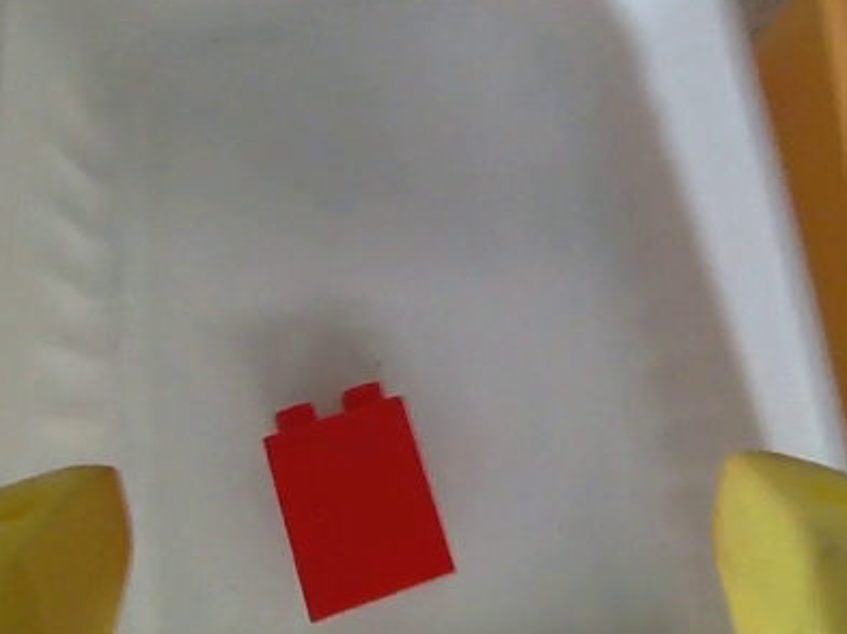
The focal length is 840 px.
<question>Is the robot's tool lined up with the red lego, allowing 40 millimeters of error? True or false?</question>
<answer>false</answer>
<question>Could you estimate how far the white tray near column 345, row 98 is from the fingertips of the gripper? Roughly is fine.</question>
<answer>158 millimeters</answer>
